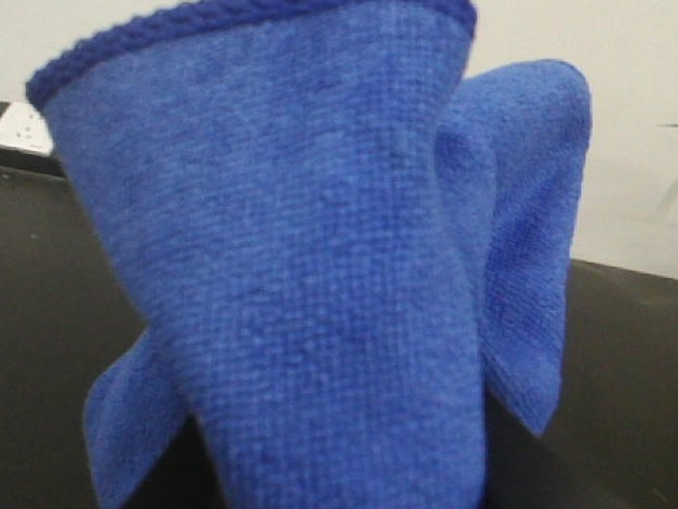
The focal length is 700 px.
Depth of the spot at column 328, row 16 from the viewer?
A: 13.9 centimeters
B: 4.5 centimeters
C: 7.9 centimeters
C: 7.9 centimeters
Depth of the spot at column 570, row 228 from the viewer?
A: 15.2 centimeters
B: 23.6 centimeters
A: 15.2 centimeters
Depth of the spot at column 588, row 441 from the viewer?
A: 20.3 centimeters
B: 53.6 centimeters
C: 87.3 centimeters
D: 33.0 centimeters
B: 53.6 centimeters
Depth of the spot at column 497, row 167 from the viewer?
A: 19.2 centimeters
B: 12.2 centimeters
B: 12.2 centimeters
